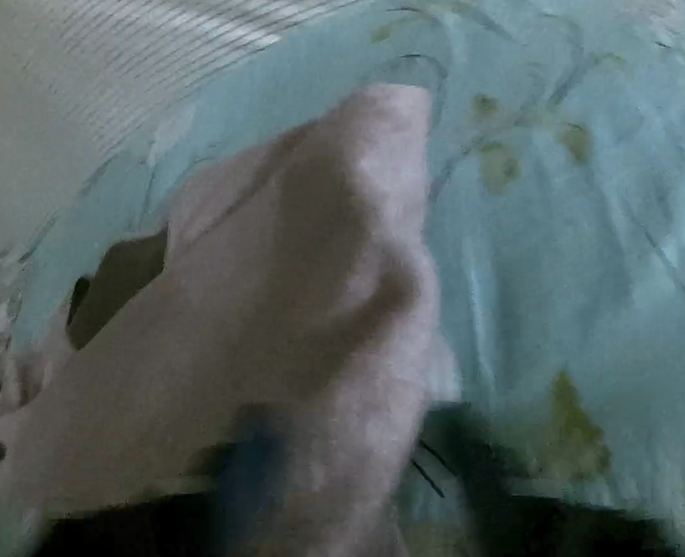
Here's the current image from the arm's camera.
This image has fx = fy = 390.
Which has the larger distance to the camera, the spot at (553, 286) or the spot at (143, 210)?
spot at (143, 210)
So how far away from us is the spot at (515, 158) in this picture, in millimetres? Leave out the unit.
124
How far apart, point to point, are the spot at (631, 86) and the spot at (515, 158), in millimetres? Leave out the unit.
62
